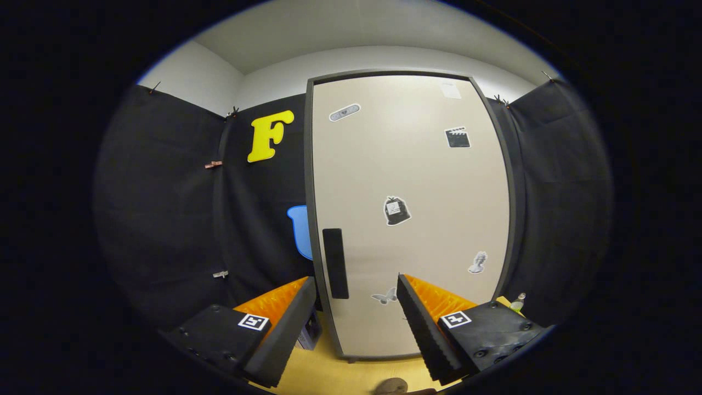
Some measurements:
Where along the depth axis is point 466,123, counting from the camera, in inches? Tell me briefly.
Approximately 9.4 inches.
how much further is point 221,130 than point 447,153 from the cam
(in inches) Tell me briefly.
Close to 21.1 inches.
Tell me the distance between the camera and point 235,261. (in inches) Tell me briefly.
Depth: 30.0 inches.
